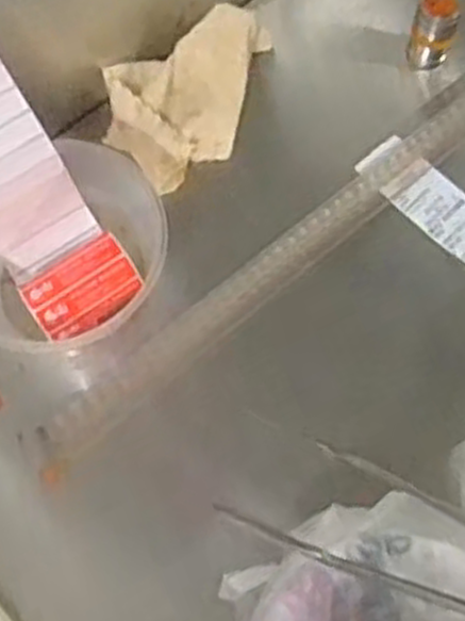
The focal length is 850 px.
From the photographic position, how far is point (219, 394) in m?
0.694

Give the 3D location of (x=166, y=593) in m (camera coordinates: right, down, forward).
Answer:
(-0.045, 0.200, 0.663)

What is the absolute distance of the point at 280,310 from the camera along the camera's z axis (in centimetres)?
72.7

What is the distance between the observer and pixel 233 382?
700 mm

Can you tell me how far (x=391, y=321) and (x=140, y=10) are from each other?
364 mm

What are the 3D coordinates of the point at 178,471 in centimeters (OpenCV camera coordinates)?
(-3.9, 11.8, 67.5)

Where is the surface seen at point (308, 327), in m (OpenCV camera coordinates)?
(0.064, 0.013, 0.723)

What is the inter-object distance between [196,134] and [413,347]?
267 mm

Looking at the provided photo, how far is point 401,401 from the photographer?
69.9 cm

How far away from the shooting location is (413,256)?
750 mm

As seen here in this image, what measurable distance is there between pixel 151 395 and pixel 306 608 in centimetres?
20.8

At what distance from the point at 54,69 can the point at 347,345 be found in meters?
0.344

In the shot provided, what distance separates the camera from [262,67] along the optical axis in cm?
83.5

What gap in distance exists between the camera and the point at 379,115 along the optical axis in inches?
33.93

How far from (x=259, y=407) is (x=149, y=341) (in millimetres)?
108

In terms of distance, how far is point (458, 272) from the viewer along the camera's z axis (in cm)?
74.0

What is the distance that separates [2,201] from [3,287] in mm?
81

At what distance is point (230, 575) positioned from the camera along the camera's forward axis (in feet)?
2.114
